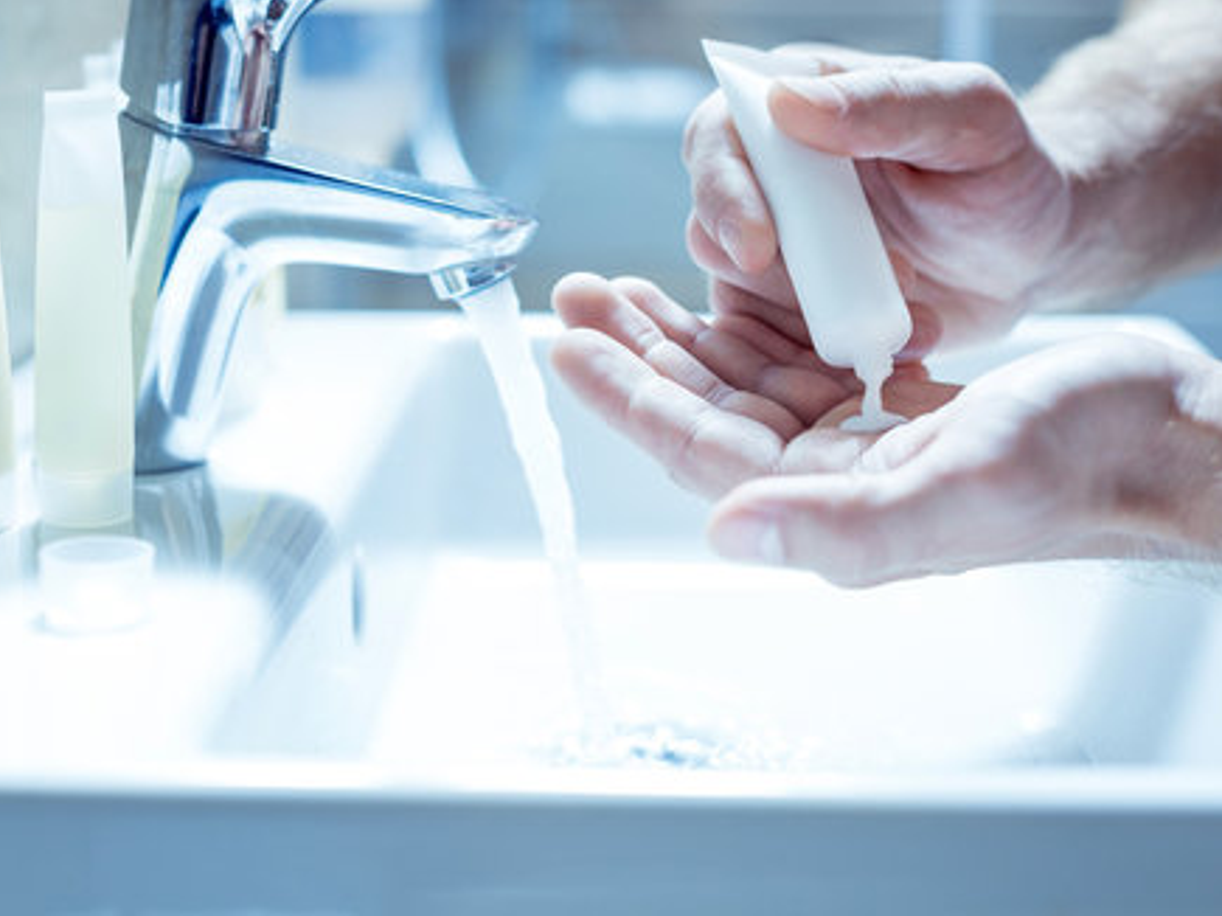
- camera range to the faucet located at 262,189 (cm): 73.2
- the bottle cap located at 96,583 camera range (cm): 64.7
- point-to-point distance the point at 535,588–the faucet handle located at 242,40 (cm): 26.0
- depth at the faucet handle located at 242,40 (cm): 73.4
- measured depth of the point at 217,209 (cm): 74.0
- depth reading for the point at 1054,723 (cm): 80.9
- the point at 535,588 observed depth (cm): 91.3
